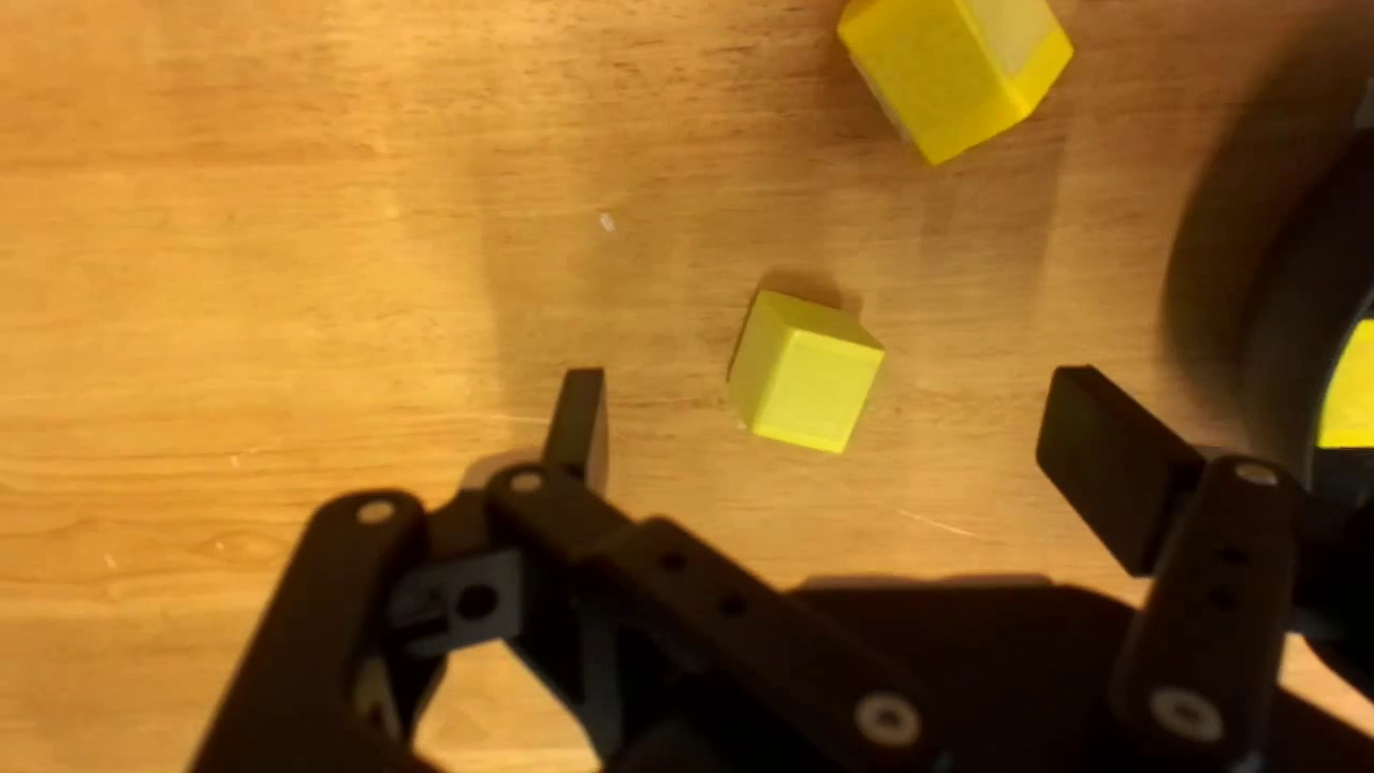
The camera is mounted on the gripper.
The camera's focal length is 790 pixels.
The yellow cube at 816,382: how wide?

4 cm

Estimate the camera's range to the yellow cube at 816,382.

22 cm

